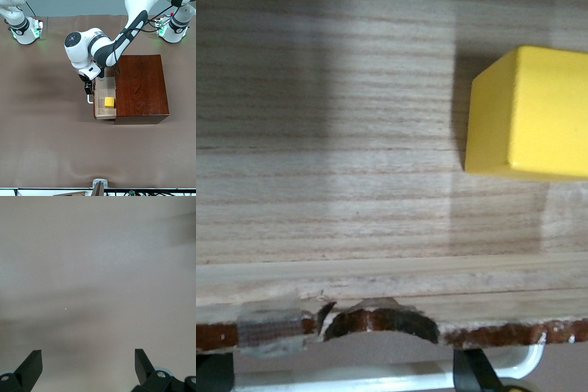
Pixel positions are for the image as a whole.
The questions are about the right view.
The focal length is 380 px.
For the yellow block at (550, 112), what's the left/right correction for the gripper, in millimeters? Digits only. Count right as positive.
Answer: 84
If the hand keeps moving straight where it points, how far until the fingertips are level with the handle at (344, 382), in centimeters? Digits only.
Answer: 0.9
